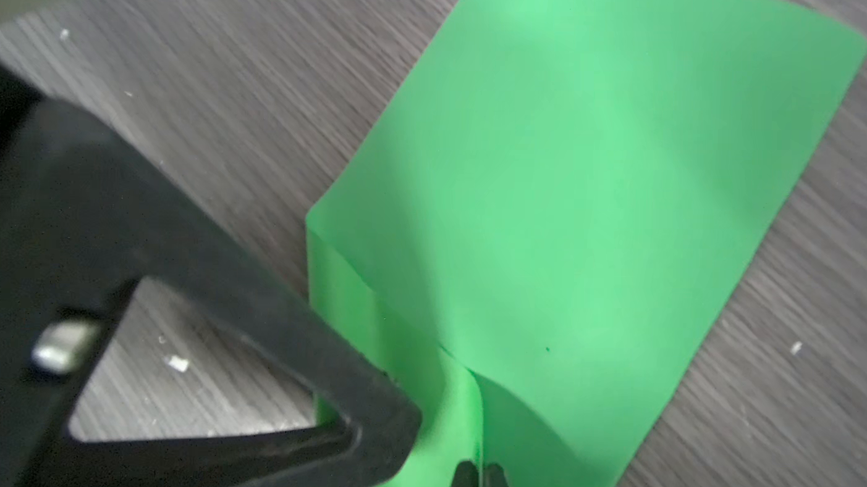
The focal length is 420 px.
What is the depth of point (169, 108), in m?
0.13
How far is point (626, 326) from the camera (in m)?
0.10
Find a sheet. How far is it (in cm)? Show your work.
Location: (596, 181)
Opposite edges: (339, 175), (683, 375)
Span in pixels = sqrt((683 - 339)^2 + (375 - 175)^2) = 398 px
Actual span ≈ 10.0 cm
Distance from the camera = focal length * actual span / span in pixels = 420 * 10.0 / 398 = 10.6 cm
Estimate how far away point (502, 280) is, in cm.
10.4
